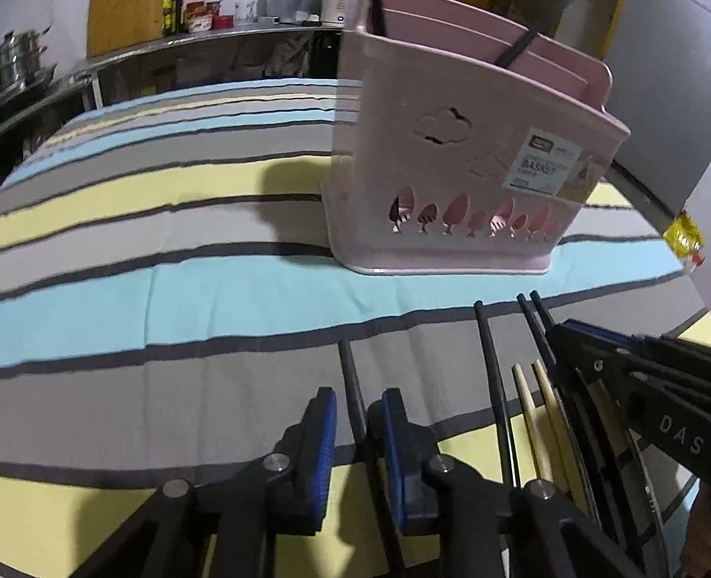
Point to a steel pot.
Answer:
(16,64)

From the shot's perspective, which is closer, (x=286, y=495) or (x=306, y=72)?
(x=286, y=495)

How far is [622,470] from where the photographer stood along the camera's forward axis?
10.8cm

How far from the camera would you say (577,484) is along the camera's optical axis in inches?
4.12

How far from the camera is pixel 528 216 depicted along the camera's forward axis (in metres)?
0.157

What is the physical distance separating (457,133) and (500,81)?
0.029m

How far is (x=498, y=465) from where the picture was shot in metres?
0.110

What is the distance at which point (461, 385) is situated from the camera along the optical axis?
13.1 cm

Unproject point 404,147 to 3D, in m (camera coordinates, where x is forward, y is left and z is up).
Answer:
(0.121, -0.019, 0.055)

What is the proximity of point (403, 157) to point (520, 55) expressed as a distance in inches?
3.72

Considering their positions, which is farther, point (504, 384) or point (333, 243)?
point (333, 243)

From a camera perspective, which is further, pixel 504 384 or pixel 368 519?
pixel 504 384

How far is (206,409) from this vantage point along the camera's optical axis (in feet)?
0.358

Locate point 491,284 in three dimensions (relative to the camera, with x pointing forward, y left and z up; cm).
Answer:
(17.3, -7.5, 0.3)

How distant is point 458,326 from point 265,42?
5.069 feet

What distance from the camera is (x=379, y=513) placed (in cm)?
9.5

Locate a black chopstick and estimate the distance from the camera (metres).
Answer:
(349, 374), 0.128 metres

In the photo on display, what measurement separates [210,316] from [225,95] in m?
0.343

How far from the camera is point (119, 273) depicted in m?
0.140
